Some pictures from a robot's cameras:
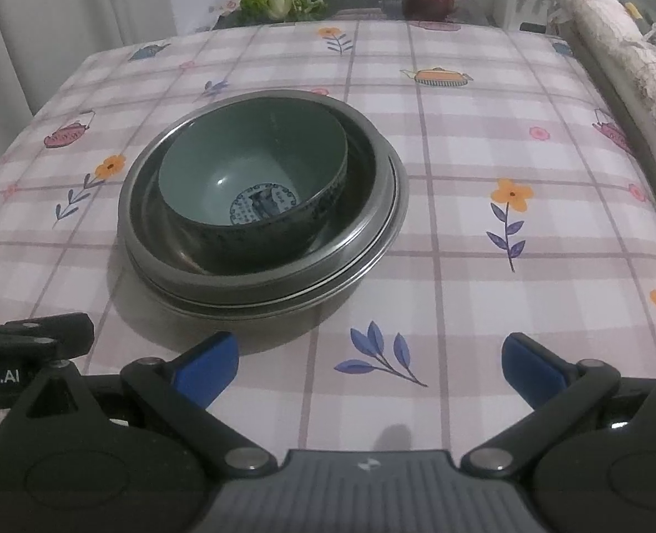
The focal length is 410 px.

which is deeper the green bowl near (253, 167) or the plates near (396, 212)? My answer is the green bowl.
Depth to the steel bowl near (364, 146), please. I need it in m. 0.245m, roughly.
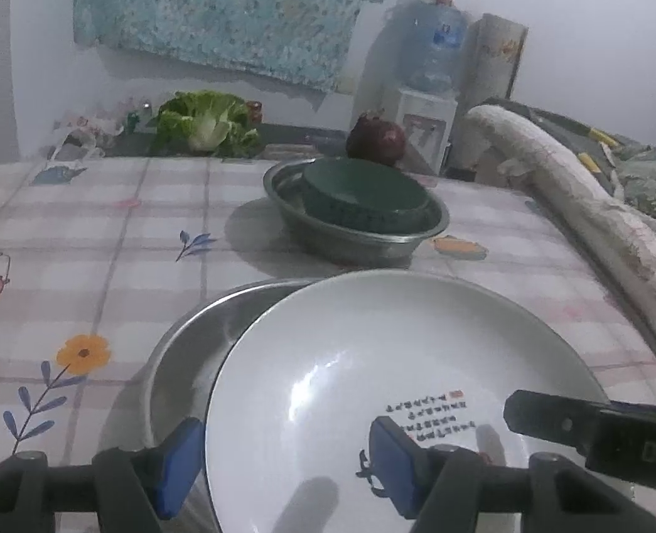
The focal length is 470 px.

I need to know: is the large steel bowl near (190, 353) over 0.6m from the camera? No.
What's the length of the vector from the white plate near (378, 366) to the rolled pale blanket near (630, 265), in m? Close to 0.448m.
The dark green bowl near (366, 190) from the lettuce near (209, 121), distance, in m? About 0.372m.
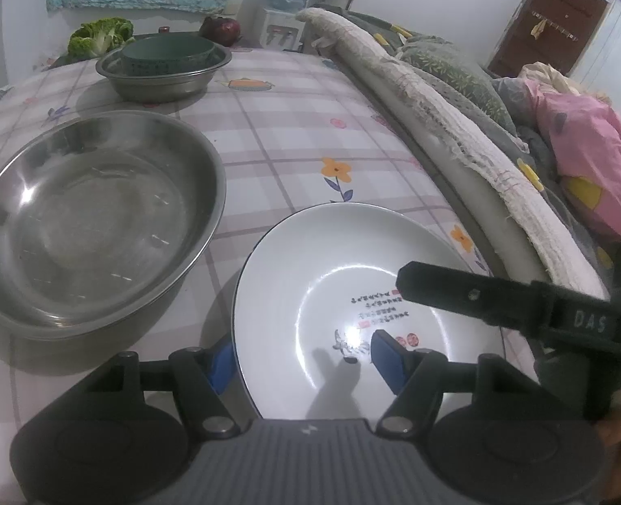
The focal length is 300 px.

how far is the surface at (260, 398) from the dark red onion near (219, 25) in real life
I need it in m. About 0.684m apart.
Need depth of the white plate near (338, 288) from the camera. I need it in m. About 0.189m from the camera.
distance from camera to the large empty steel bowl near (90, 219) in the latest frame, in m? The large empty steel bowl near (90, 219) in the latest frame sits about 0.175m away.
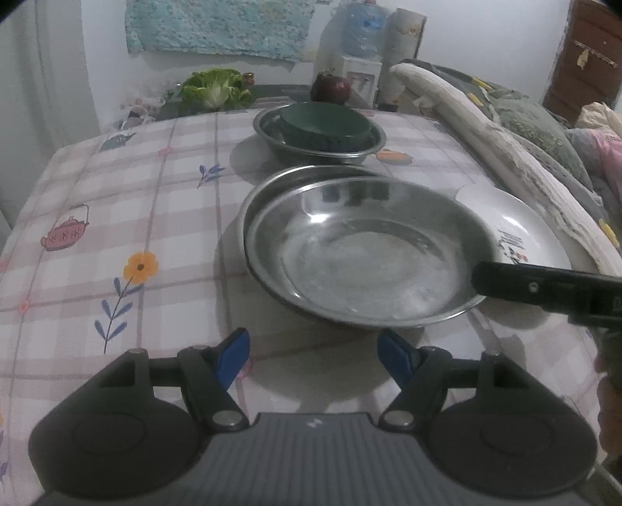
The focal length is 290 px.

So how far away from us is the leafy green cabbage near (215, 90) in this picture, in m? Roughly 0.523m from the viewpoint.
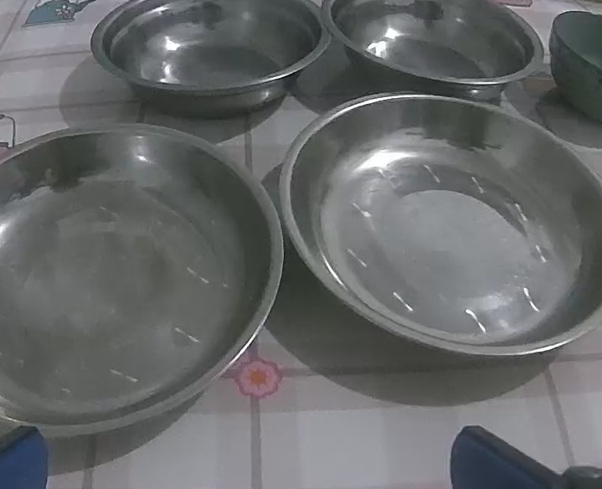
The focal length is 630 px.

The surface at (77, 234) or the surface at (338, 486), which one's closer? It looks like the surface at (338, 486) is nearer.
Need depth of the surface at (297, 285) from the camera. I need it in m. I'd estimate 0.323m.
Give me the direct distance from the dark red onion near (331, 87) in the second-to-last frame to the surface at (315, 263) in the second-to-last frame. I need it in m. approx 0.540m
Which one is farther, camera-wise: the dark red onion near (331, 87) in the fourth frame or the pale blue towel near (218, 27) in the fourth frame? The pale blue towel, it's more distant.
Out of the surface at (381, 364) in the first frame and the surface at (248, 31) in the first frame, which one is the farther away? the surface at (248, 31) in the first frame
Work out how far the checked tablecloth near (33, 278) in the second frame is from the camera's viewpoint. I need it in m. It's 0.312m away.
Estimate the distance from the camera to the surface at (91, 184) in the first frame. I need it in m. That's 0.345m.
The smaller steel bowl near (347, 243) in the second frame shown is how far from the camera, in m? Roughly 0.369m.
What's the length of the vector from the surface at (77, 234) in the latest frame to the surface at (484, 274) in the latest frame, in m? About 0.222m.
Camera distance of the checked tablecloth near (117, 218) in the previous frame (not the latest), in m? Its depth is about 0.262m.
